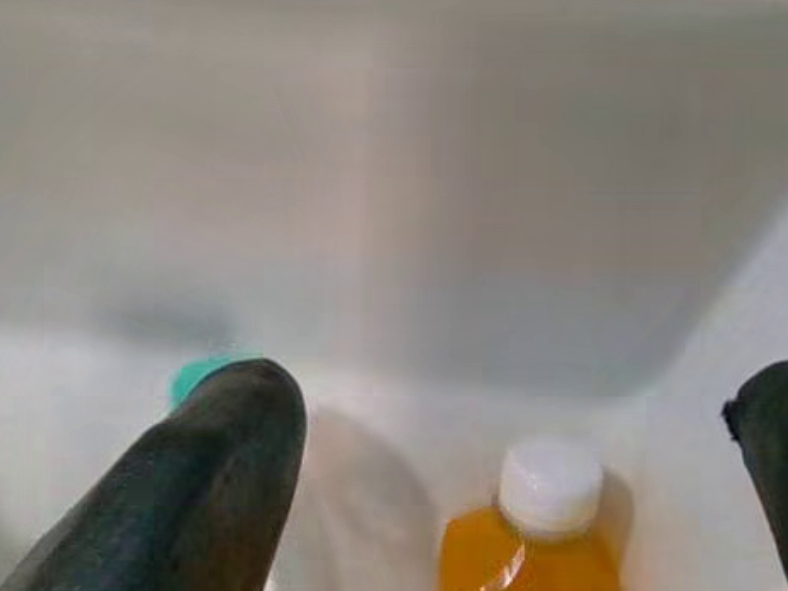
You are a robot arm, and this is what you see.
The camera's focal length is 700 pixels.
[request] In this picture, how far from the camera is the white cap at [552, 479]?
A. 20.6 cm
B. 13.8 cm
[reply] A
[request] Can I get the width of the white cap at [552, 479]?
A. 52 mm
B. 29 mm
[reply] B
